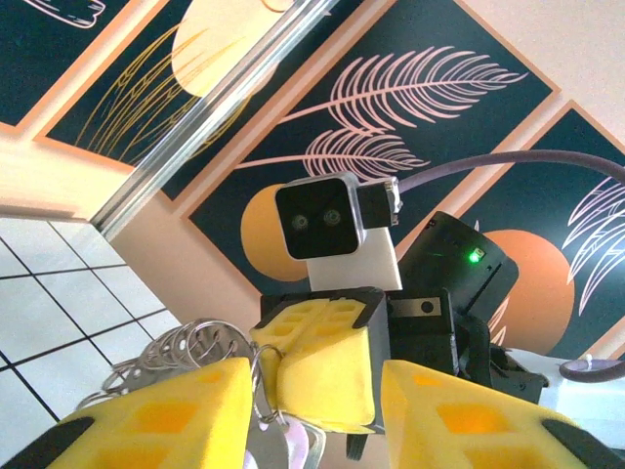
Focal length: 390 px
[request] Along the line the hand is pointing, how far ahead of the fingertips does the pale lilac key at [286, 445] lie?
[reply] 0.4 inches.
[request] By how much, and which way, is the pale lilac key at [286, 445] off to the side of the gripper?
[reply] 0.4 inches left.
[request] In the gripper frame, how far must I translate up or down so I'm aligned with the pale lilac key at [286, 445]?
[reply] 1.6 inches down.
